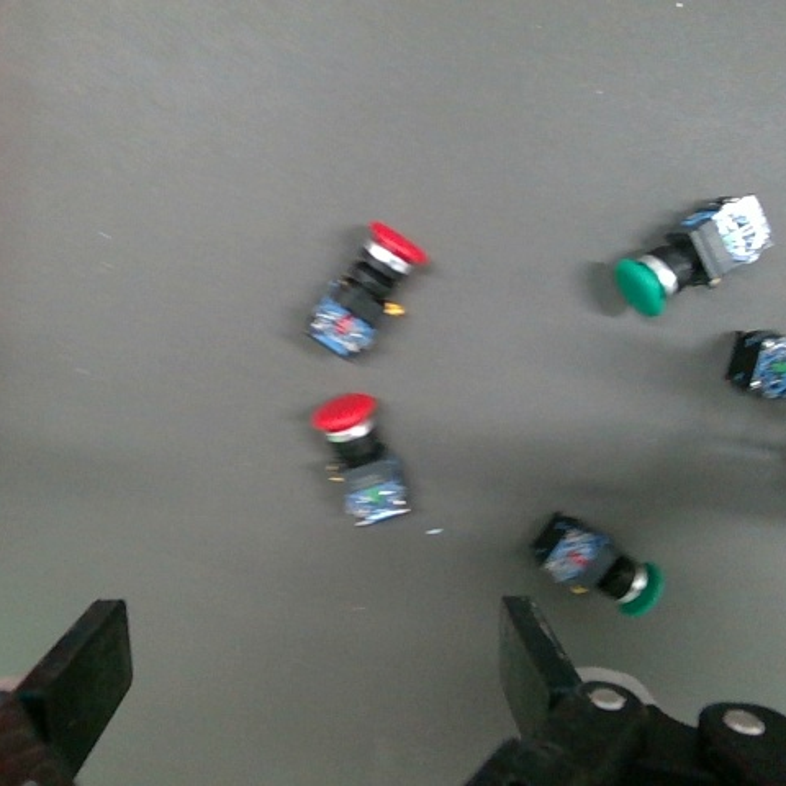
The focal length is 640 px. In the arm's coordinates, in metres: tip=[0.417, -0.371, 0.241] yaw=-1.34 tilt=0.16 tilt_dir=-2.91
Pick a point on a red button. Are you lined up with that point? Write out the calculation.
Red button: pixel (343, 413)
Spot straight below the gripper: (339, 411)
Error right in the image ≈ 0.002 m
Error up in the image ≈ -0.001 m
Image right, in the arm's axes = (cos(yaw), sin(yaw)) = (cos(-1.34), sin(-1.34)) = (0.229, -0.973)
Image up, in the arm's axes = (-sin(yaw), cos(yaw)) = (0.973, 0.229)
Move = error right · image right + error up · image up = 0.002 · (0.229, -0.973) + (-0.001) · (0.973, 0.229) = (-0.001, -0.002) m
Goal = tip + move = (0.417, -0.371) + (-0.001, -0.002) = (0.416, -0.373) m
Length of the move = √((-0.001)² + (-0.002)²) = 0.002 m
Lined up (within 0.02 m)? 0.002 < 0.02, so yes
